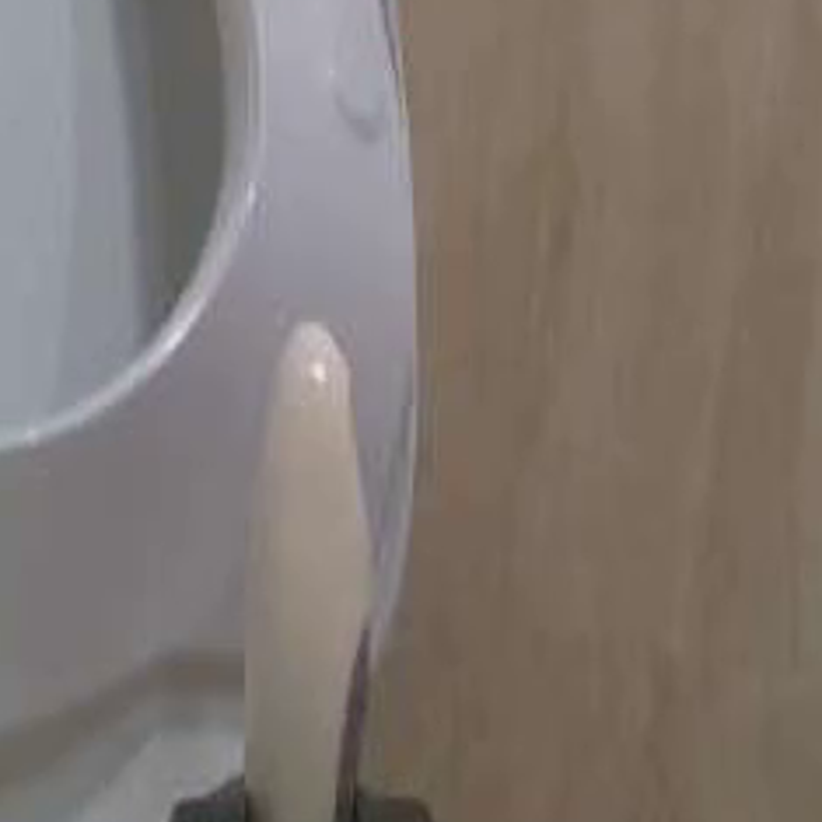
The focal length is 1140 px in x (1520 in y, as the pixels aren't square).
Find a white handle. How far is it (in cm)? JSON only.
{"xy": [302, 638], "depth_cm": 19.7}
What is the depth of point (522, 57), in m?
0.778
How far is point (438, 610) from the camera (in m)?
0.776
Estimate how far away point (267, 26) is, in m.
0.378
